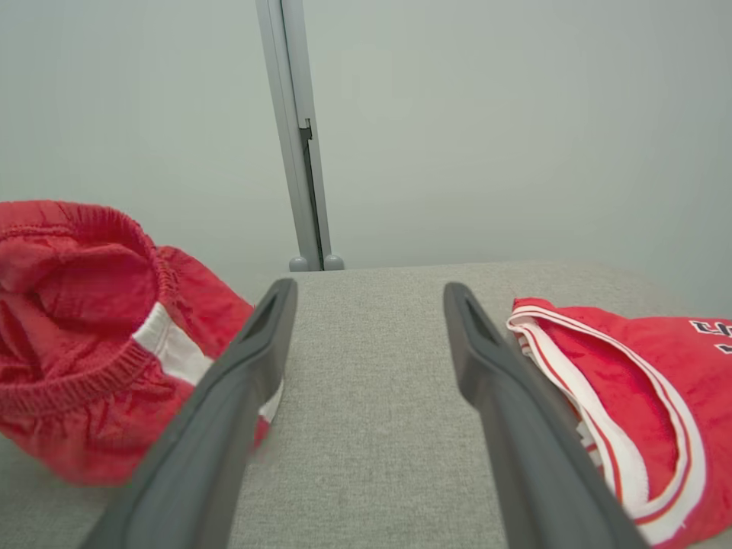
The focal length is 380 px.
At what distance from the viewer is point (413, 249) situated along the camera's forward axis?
72.1cm

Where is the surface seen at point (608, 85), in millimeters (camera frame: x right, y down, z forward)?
(378, -296, 558)

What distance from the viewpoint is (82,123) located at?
63.2 cm

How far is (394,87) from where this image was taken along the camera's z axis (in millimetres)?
580

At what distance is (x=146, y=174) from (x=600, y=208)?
0.822 m

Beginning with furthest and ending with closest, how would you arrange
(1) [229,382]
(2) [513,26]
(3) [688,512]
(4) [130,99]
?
(4) [130,99] → (2) [513,26] → (3) [688,512] → (1) [229,382]

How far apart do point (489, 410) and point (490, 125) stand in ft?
2.030

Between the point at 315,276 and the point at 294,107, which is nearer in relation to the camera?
the point at 315,276

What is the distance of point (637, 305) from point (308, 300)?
12.75 inches

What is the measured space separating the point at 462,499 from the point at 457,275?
10.17 inches

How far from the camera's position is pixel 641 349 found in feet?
0.823

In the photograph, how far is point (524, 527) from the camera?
5.6 cm

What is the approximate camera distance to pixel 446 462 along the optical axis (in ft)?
0.718

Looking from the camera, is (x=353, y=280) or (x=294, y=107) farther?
(x=294, y=107)

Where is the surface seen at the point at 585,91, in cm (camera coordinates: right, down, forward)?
(34.4, -28.8, 56.5)

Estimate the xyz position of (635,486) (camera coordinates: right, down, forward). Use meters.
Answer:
(0.133, 0.104, 0.176)

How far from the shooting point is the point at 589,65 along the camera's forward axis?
54.7 centimetres

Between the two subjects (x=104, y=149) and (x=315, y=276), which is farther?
(x=104, y=149)

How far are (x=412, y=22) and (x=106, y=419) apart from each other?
23.61 inches

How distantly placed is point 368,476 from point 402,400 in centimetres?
5.8

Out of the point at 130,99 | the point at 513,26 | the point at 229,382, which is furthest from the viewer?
the point at 130,99

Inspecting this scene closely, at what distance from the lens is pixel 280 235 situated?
0.721 m

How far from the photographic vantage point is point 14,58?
58.4 cm
